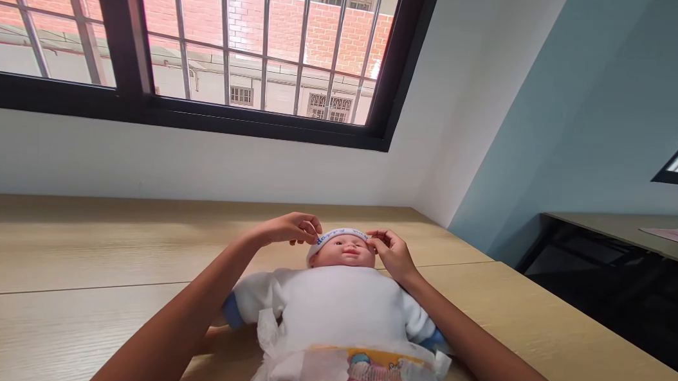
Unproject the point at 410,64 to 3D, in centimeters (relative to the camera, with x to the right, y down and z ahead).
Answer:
(21.5, -50.9, 62.2)

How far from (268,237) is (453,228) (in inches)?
25.65

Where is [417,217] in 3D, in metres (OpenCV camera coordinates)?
(0.283, 0.128, 0.764)

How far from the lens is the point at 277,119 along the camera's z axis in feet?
2.070

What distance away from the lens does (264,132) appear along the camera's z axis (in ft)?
2.138

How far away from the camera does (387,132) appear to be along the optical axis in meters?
0.714

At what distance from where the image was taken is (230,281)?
10.37 inches

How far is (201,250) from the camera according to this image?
45.1 centimetres

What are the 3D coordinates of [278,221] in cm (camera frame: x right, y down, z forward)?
(-8.9, 6.0, 31.4)

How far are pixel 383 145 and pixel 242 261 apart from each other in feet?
2.096

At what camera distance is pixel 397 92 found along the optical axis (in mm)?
660

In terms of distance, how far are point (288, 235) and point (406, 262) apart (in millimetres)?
196

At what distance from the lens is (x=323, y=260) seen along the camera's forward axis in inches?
12.99

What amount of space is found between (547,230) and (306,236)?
4.772 ft

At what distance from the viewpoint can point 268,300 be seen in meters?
0.269

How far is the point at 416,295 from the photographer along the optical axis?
0.309 m
